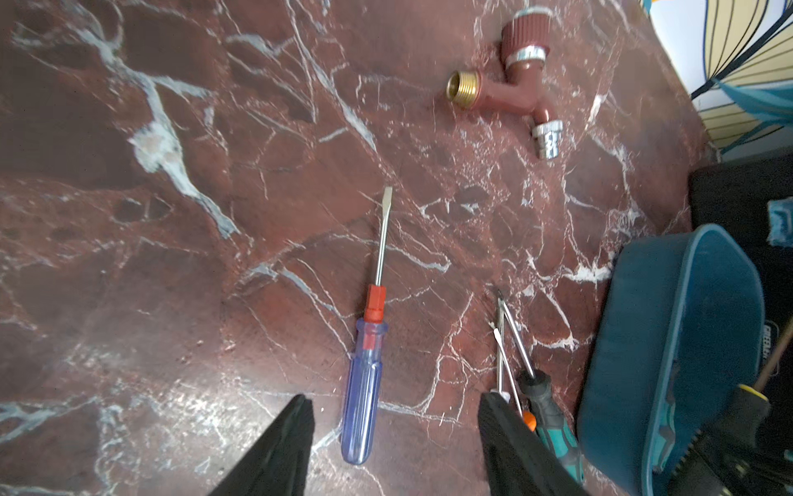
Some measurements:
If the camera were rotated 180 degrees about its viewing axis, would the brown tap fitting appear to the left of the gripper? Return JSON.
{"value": "yes"}
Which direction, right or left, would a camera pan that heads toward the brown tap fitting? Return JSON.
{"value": "right"}
